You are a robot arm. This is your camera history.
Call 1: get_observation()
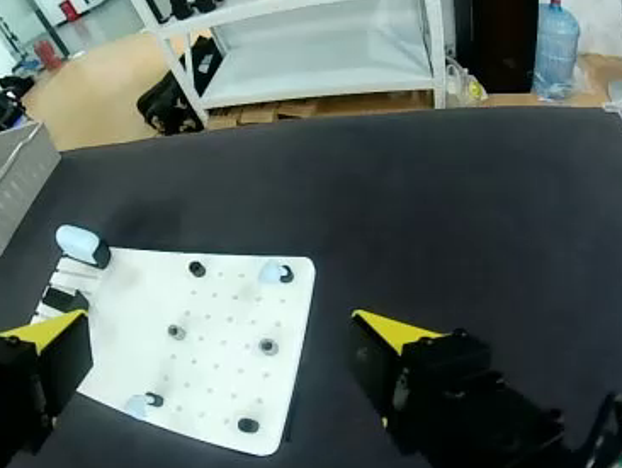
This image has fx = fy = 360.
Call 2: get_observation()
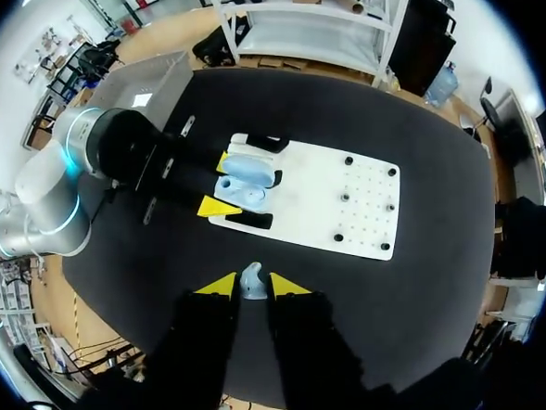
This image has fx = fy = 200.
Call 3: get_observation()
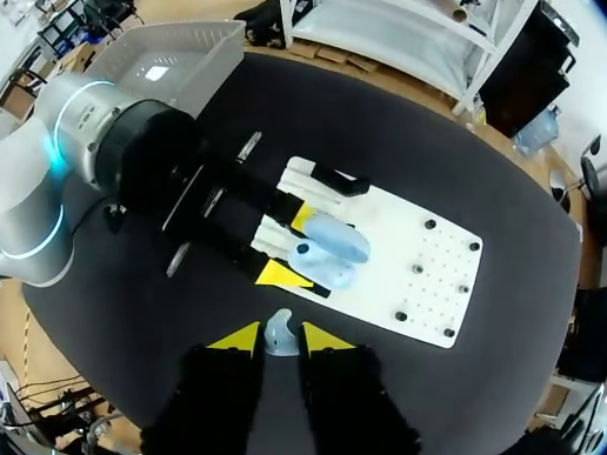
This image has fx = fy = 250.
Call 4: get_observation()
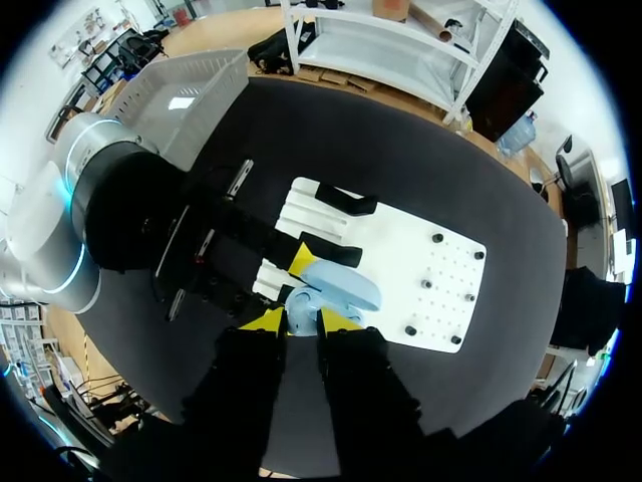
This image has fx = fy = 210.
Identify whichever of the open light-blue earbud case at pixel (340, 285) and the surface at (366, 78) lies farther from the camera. The surface at (366, 78).
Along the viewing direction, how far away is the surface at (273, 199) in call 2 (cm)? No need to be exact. Around 29 cm.
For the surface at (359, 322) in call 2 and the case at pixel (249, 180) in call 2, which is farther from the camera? The surface at (359, 322) in call 2.
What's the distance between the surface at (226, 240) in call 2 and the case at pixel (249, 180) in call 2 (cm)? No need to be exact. Around 15 cm.
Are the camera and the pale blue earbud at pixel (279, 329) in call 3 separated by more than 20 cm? No.
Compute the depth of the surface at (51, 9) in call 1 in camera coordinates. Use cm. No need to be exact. Around 259 cm.
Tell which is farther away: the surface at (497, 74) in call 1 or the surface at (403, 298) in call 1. The surface at (497, 74) in call 1.
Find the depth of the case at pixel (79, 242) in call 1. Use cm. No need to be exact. Around 30 cm.
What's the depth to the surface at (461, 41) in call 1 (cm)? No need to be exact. Around 135 cm.
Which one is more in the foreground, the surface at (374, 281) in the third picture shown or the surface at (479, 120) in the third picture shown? The surface at (374, 281) in the third picture shown.
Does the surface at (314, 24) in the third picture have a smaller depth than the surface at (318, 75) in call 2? No.
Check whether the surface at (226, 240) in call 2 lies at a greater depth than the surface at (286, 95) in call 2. No.
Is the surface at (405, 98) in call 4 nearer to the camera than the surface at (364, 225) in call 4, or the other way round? The surface at (364, 225) in call 4.
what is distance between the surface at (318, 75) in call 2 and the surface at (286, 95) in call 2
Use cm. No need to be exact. Around 9 cm.
